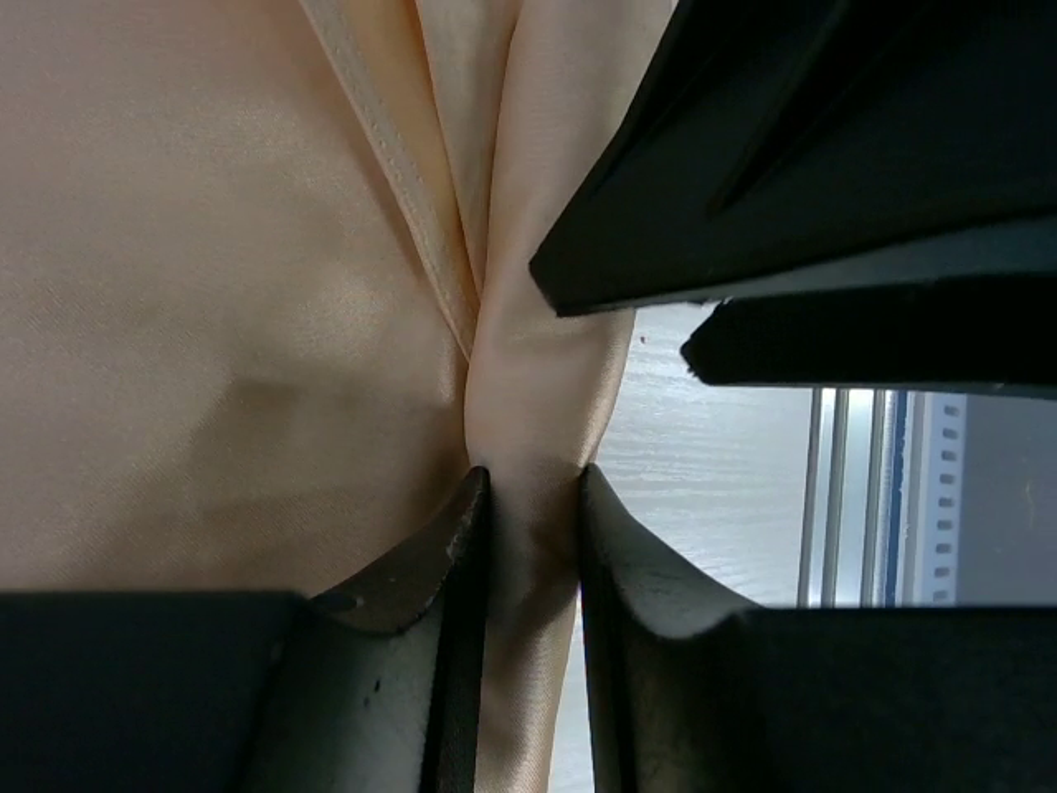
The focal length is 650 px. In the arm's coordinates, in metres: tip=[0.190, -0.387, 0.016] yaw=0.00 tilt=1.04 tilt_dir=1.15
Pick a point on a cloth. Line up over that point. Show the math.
Cloth: pixel (276, 207)
Where the gripper would land: (530, 480)
Offset right in the picture ~ -0.054 m
Offset up in the picture ~ 0.056 m
Picture right, in the arm's axes = (cos(yaw), sin(yaw)) = (cos(0.00), sin(0.00)) = (1.000, 0.000)
Picture up, in the arm's axes = (-sin(yaw), cos(yaw)) = (0.000, 1.000)
Move = offset right * picture right + offset up * picture up = -0.054 * (1.000, 0.000) + 0.056 * (0.000, 1.000) = (-0.054, 0.056) m
Goal = tip + move = (0.190, -0.387) + (-0.054, 0.056) = (0.136, -0.331) m
Length of the move = sqrt((-0.054)**2 + 0.056**2) = 0.078 m
Already lined up (within 0.02 m)? 0.078 >= 0.02, so no
